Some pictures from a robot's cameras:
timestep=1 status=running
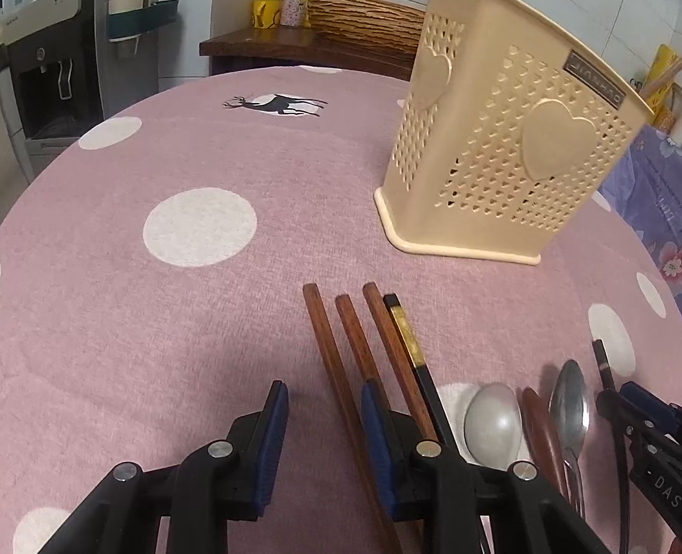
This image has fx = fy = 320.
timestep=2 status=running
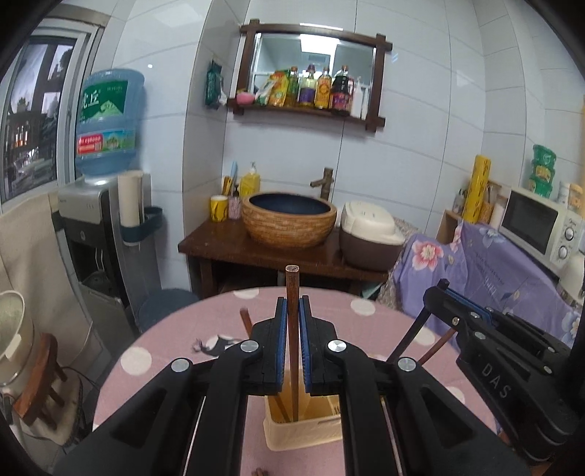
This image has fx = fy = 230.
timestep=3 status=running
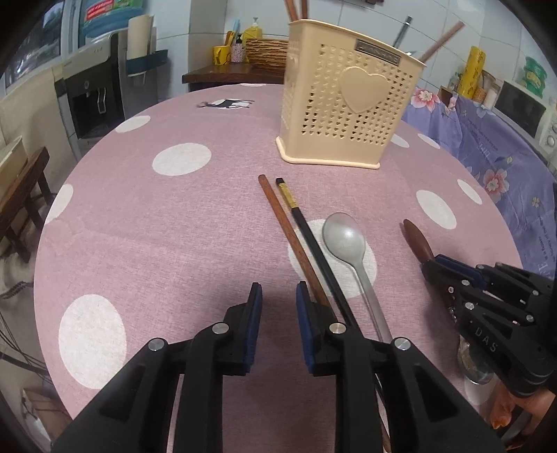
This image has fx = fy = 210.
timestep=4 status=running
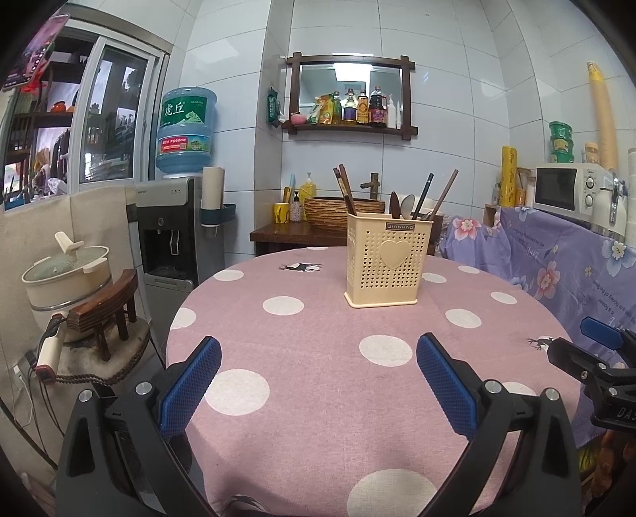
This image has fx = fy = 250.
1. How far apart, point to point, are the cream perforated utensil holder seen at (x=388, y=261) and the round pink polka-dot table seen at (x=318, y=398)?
0.251 metres
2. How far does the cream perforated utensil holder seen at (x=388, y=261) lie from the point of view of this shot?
0.395 metres
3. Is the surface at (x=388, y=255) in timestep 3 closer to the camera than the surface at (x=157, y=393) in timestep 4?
No
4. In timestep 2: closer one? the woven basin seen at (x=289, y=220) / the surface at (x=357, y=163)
The woven basin seen at (x=289, y=220)
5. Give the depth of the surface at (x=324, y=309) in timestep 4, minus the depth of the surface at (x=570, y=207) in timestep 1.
0.235 metres
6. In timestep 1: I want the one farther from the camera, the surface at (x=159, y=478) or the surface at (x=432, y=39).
The surface at (x=432, y=39)
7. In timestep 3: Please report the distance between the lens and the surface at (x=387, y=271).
0.155 metres
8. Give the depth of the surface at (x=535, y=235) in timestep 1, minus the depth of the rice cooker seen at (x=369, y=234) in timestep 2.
-0.492 metres
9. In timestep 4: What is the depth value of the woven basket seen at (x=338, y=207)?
0.985 metres
